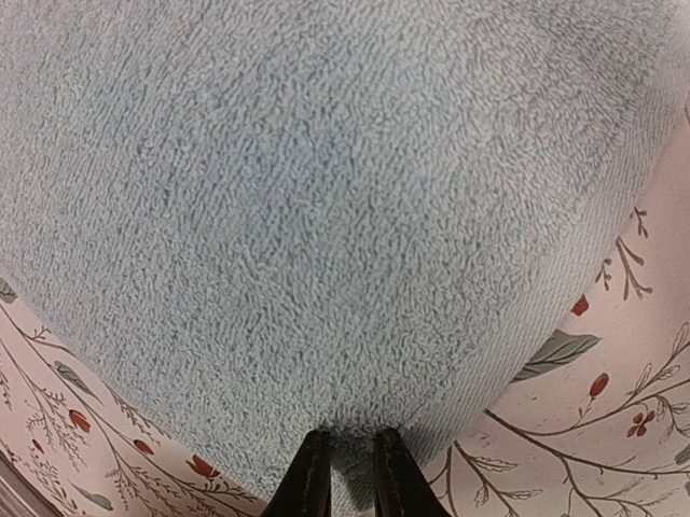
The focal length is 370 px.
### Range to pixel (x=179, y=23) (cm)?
7.0cm.

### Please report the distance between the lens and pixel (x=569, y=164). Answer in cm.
7.1cm.

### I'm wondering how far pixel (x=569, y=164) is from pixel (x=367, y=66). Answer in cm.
5.0cm.

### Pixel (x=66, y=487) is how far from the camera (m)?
0.126m.

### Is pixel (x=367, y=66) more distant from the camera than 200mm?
Nope.

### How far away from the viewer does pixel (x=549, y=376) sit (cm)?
8.5cm.

